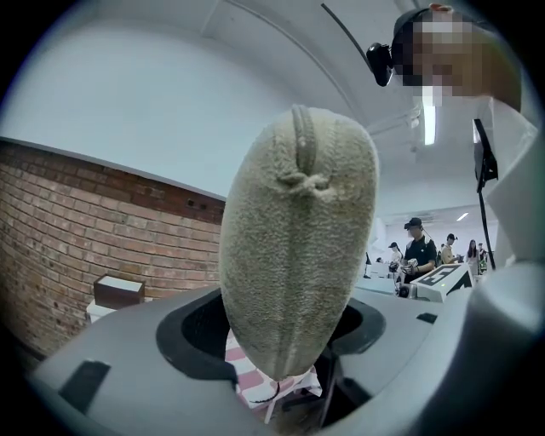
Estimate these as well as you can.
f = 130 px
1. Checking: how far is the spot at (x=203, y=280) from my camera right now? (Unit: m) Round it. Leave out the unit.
0.67
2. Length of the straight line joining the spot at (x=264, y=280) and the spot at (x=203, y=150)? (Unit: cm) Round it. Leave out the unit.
79
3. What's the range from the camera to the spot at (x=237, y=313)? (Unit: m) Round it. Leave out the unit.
0.07
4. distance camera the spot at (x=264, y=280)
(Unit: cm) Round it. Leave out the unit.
6
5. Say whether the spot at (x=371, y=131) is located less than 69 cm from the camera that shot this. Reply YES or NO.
NO
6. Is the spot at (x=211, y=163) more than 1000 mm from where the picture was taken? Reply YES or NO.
NO
